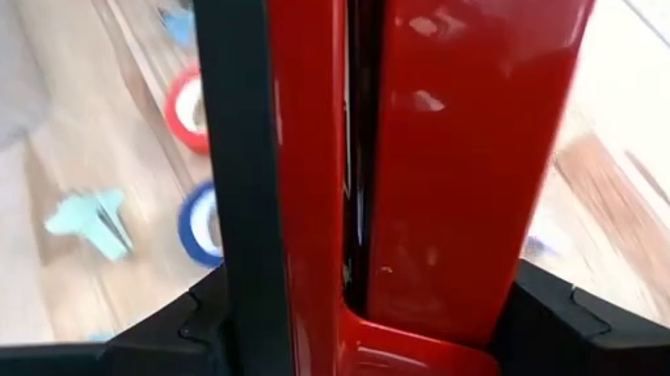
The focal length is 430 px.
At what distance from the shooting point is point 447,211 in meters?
0.06

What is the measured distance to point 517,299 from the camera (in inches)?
2.95

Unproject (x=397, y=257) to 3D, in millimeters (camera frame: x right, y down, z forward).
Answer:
(10, 11, 66)

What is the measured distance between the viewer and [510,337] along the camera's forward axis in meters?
0.08

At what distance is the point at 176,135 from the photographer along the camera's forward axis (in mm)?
299

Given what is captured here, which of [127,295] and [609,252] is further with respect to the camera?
[127,295]

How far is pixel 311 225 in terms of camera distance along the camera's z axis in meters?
0.06

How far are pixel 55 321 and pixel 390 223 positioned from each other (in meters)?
0.32

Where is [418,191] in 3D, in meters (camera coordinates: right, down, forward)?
(0.012, 0.001, 0.060)

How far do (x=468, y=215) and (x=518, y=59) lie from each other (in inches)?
0.88

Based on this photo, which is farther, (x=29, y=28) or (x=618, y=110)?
(x=29, y=28)

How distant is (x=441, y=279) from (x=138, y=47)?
0.36m

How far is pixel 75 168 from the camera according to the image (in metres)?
0.33

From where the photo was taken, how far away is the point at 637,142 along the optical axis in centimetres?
29.0

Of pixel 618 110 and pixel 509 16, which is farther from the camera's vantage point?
pixel 618 110

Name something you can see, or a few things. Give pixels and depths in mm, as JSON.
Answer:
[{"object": "red stapler", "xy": [432, 139], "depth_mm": 57}]

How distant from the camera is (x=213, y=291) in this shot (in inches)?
2.92

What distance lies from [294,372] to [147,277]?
262 millimetres
